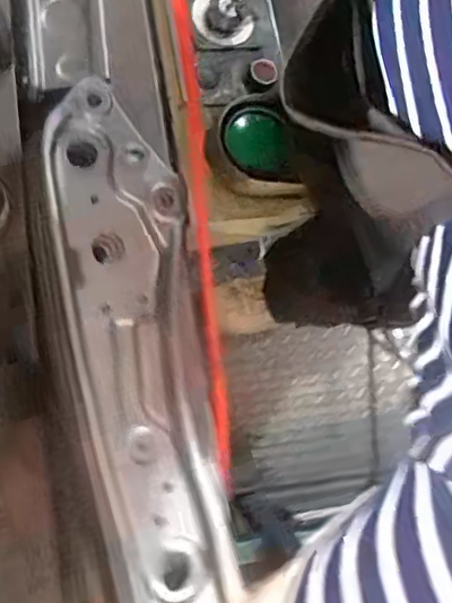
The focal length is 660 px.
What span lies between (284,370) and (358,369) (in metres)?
0.15

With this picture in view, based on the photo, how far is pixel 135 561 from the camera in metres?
0.49

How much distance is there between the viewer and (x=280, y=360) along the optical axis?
136.3 cm

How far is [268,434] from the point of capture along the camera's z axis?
4.445 ft

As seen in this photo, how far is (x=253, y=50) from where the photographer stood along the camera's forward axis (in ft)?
2.18

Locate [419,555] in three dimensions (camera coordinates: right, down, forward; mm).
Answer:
(66, 85, 258)

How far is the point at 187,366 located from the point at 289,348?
0.86 meters

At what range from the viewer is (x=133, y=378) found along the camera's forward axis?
0.49 meters

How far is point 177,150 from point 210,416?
0.25 m

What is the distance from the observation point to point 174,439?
1.643 feet

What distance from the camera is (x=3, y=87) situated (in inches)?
22.55

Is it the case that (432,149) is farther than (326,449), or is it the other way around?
(326,449)

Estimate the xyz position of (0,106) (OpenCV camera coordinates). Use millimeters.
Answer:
(-210, -180, 572)

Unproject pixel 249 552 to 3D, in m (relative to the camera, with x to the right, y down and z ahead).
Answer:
(0.025, 0.331, 0.980)

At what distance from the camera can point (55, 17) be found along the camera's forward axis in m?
0.60

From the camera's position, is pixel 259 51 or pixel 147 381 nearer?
pixel 147 381

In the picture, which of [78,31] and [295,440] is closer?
[78,31]

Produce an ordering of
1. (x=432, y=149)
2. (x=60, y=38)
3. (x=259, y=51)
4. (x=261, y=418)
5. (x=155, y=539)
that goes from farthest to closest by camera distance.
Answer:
(x=261, y=418) → (x=259, y=51) → (x=60, y=38) → (x=155, y=539) → (x=432, y=149)

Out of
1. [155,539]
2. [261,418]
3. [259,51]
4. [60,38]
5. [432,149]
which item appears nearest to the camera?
[432,149]

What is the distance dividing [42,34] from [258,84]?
0.740ft

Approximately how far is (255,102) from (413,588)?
0.47 metres

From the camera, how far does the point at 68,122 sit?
1.582 feet

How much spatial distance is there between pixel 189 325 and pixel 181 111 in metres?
0.23
